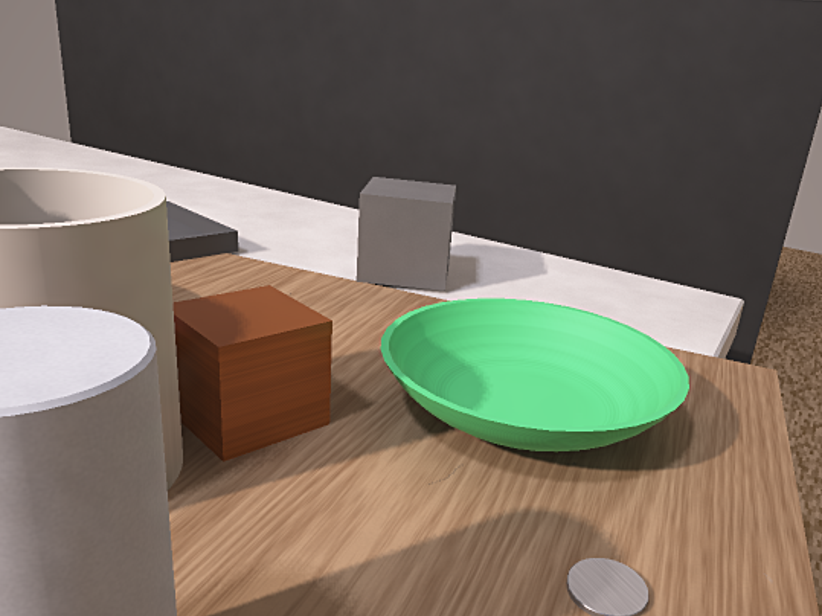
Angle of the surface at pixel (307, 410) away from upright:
0°
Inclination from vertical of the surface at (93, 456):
0°
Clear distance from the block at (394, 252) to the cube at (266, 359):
13.0 cm
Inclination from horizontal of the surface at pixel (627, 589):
0°
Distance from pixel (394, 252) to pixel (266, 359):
17.8 cm
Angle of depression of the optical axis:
21°
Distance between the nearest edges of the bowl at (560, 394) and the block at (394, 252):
7.9 cm
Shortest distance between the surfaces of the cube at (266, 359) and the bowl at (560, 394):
1.9 cm
